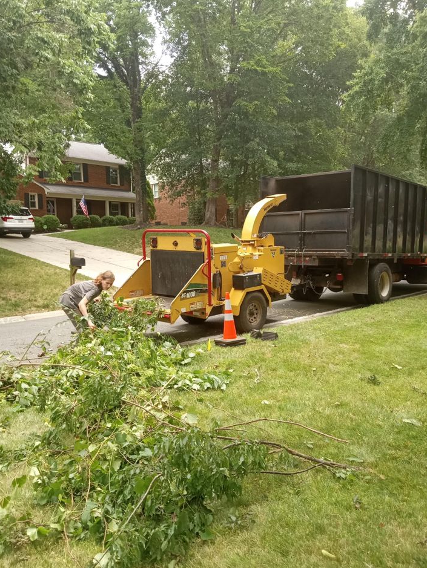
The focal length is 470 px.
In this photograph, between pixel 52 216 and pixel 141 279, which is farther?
pixel 52 216

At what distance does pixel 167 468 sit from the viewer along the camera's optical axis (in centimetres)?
264

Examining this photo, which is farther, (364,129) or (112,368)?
(364,129)

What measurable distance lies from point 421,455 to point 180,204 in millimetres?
36879

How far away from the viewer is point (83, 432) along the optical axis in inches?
152

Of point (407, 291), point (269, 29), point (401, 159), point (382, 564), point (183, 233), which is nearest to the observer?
point (382, 564)

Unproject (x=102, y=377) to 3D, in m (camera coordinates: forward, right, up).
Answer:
(3.84, -0.91, -0.77)

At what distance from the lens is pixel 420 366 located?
5.49 metres

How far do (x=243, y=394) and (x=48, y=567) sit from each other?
8.34ft

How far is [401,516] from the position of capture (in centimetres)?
267

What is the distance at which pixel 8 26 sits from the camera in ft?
34.7

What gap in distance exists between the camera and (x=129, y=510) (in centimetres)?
264

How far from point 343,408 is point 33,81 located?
38.7 ft

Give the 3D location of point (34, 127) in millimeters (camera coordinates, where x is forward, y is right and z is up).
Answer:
(11902, -4558, 3973)

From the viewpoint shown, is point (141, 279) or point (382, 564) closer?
point (382, 564)

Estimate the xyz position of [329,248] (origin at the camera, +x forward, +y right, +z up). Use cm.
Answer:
(991, 246, 76)

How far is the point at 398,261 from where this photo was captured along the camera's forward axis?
39.7 ft

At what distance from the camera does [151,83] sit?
25.2 metres

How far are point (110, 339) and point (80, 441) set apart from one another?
201 cm

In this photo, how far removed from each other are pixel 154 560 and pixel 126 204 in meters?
38.2

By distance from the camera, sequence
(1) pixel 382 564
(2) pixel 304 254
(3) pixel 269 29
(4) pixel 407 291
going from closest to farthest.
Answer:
(1) pixel 382 564
(2) pixel 304 254
(4) pixel 407 291
(3) pixel 269 29

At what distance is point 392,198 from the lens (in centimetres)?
1088

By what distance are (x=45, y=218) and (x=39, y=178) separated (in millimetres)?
5712
